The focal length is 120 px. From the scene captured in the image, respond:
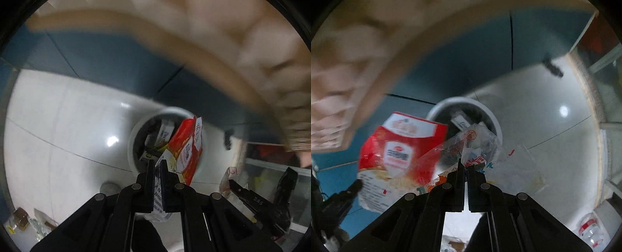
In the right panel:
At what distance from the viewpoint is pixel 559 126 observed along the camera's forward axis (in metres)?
0.43

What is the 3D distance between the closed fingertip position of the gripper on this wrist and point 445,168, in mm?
41

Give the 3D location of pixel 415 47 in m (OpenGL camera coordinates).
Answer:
(-0.061, 0.104, -0.110)

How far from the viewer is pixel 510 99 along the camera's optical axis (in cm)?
49.4

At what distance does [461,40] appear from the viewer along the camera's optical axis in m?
0.17

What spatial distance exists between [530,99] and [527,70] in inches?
5.60

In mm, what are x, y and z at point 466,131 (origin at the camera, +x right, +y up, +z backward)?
(1, 1, -147)

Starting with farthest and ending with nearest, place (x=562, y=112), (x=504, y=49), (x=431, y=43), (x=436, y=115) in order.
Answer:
(x=562, y=112) → (x=436, y=115) → (x=504, y=49) → (x=431, y=43)

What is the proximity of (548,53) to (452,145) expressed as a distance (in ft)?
1.64

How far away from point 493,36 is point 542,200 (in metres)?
0.72

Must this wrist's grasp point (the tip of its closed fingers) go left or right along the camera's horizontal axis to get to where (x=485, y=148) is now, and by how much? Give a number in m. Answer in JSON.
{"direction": "right", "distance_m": 0.021}

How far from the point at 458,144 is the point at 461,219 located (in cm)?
71.8

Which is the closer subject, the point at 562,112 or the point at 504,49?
the point at 504,49

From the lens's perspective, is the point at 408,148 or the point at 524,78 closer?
the point at 408,148

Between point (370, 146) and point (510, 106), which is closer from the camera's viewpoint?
point (370, 146)

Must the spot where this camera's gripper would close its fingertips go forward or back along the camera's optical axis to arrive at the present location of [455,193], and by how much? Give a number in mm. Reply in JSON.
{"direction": "back", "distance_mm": 52}

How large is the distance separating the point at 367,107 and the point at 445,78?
21.4 cm

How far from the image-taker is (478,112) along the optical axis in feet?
1.15

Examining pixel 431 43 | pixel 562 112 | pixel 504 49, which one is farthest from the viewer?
pixel 562 112

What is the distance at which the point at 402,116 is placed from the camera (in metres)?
0.20

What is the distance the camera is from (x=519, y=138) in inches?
19.60

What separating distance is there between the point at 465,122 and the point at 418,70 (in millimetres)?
239

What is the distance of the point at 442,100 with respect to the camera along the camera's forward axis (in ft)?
1.48

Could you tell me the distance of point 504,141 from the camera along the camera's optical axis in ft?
1.72

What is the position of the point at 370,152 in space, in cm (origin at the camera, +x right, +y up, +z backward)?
(-18.1, -3.8, -17.3)

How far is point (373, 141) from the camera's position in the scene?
17.8 cm

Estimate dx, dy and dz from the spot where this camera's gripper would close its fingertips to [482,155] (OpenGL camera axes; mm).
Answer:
(18, 11, -1)
